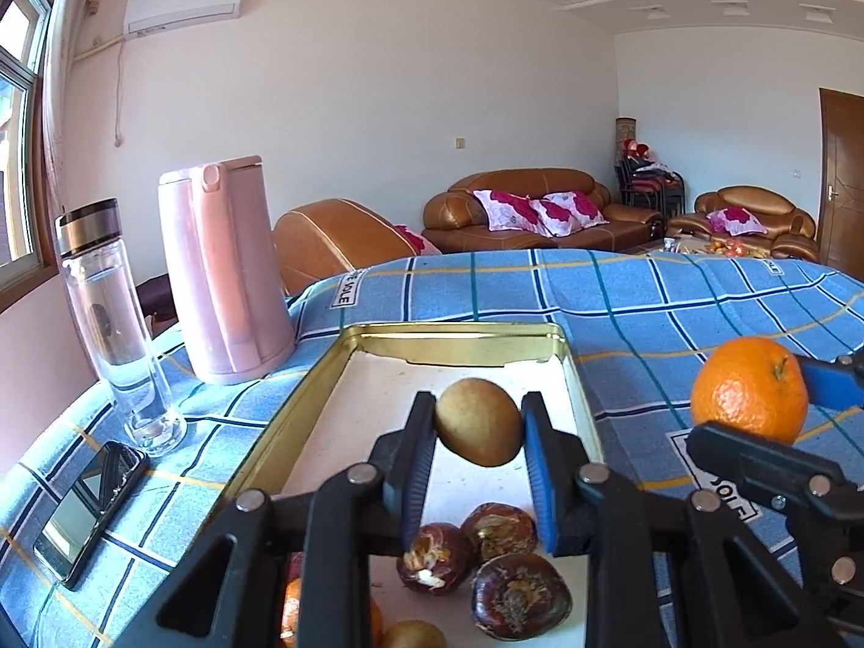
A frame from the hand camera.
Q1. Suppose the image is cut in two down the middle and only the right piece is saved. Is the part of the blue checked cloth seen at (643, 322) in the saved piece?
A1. yes

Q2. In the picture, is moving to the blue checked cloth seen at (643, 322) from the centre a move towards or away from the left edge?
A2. away from

